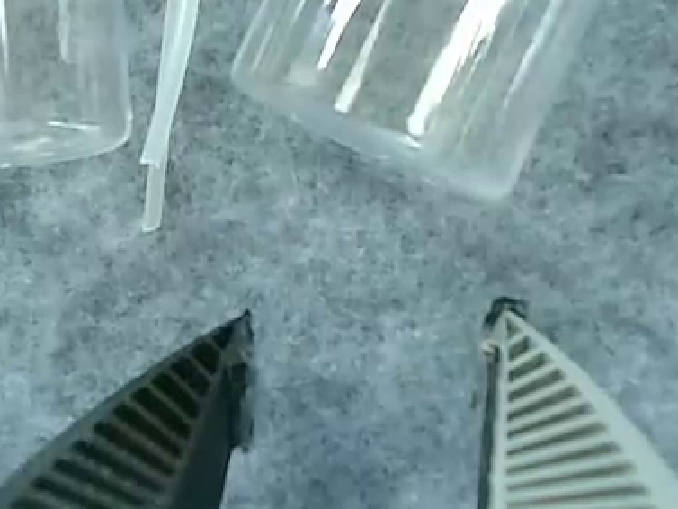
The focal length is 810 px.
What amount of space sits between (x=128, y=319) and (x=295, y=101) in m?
0.05

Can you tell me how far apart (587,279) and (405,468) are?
0.132 ft

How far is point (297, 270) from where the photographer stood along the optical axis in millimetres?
132

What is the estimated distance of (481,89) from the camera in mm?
126

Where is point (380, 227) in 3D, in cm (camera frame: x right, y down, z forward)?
(0.7, -0.4, 12.9)

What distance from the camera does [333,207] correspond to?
13.0 centimetres

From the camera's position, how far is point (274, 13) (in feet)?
0.43

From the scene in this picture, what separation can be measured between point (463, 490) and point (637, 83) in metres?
0.07

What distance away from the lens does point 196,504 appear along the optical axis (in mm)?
101

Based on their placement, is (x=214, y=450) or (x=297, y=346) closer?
(x=214, y=450)

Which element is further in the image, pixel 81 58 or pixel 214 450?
pixel 81 58

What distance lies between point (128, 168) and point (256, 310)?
0.03m

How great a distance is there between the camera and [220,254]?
0.437 feet

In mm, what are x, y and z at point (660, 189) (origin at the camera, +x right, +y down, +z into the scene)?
(47, -10, 123)

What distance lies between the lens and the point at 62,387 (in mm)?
138

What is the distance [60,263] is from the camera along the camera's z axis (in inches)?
5.41

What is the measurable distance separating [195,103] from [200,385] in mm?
48

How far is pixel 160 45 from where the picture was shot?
0.437ft

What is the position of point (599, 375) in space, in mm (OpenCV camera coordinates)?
(39, 18, 126)

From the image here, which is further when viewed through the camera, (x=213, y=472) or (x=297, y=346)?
(x=297, y=346)
